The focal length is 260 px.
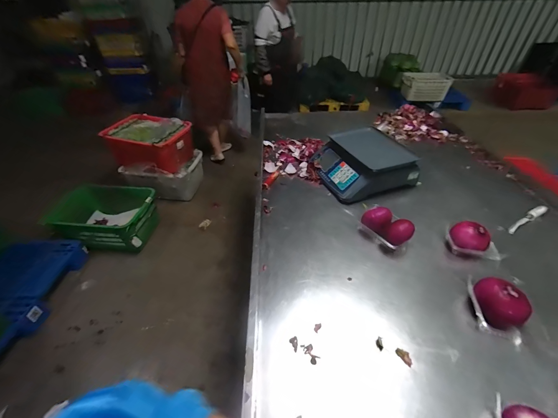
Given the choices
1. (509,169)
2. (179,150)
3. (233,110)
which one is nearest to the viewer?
(509,169)

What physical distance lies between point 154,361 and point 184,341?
171mm

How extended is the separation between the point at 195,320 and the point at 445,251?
1288mm

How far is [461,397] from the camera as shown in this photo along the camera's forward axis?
51.9 cm

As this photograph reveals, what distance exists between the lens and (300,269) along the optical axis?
0.755 meters

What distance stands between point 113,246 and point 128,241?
11.4 centimetres

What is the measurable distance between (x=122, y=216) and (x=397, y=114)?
2.205 m

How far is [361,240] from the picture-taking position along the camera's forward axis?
85.6 cm

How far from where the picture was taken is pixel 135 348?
1.387 metres

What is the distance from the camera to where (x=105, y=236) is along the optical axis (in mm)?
1756

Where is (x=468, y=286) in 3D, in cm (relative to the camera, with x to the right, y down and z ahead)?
(51.6, 21.2, 69.8)

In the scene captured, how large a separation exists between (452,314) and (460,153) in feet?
3.106

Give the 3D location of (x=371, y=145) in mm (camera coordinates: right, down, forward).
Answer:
(418, -289, 1163)

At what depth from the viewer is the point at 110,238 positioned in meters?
1.744

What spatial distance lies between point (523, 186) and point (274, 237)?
43.48 inches

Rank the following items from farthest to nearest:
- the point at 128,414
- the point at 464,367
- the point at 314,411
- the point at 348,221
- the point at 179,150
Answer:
the point at 179,150
the point at 348,221
the point at 464,367
the point at 314,411
the point at 128,414

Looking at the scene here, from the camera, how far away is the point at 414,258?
2.617 ft

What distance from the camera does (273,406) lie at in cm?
50.8

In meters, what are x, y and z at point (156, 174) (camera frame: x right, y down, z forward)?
(-0.991, -0.282, 2.073)

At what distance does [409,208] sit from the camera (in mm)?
975

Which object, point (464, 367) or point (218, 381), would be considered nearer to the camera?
point (464, 367)

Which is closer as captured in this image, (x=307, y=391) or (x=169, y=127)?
(x=307, y=391)

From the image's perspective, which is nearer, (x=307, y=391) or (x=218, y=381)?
(x=307, y=391)
